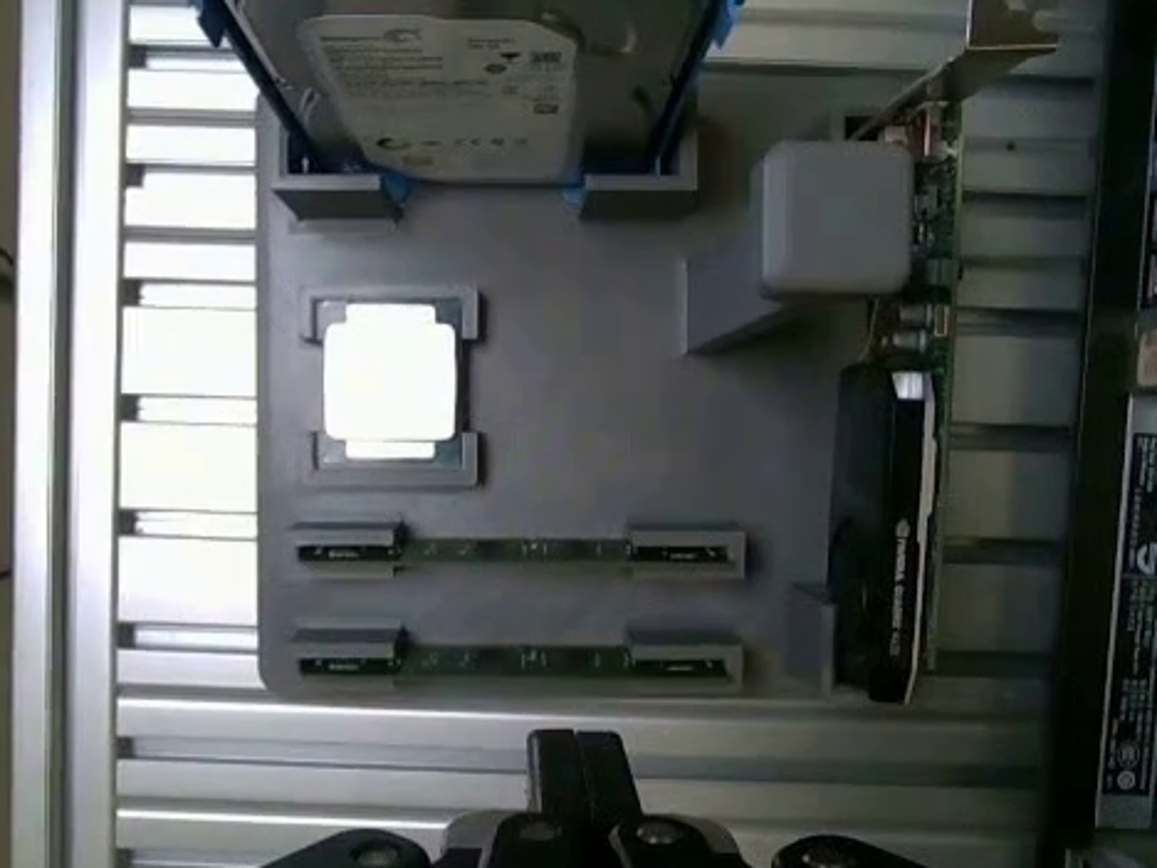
(1) Edge to edge, how wide is the processor chip at (391, 382)? Tell me briefly.
Solution: It's about 4.2 centimetres across.
(2) Who is nearer to the camera, the expansion card at (886, 500) or the hard drive at (466, 53)? Tell me briefly.
Solution: Pretty sure it's the hard drive.
(3) How much distance separates the camera from the slatted tabletop at (194, 745)? Tell me briefly.
Solution: It's roughly 34.3 centimetres from the lens.
